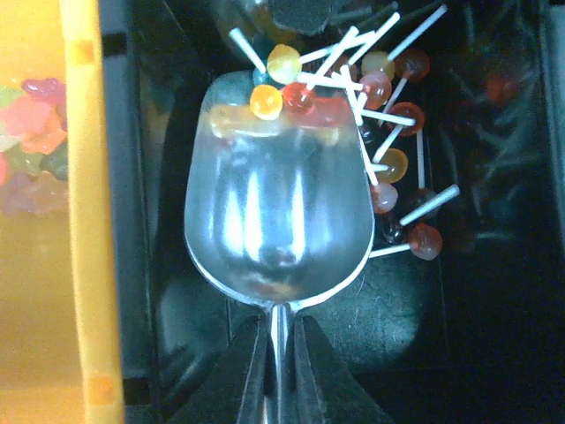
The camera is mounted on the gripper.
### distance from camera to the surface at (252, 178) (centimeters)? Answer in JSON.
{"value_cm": 11.9}

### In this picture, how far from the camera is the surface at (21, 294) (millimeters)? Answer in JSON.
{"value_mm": 170}

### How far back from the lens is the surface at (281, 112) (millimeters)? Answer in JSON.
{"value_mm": 126}

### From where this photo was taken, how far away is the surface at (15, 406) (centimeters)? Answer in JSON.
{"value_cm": 17.0}

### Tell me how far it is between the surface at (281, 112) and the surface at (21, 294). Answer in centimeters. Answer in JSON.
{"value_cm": 15.7}

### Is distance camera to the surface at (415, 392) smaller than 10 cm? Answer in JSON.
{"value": false}

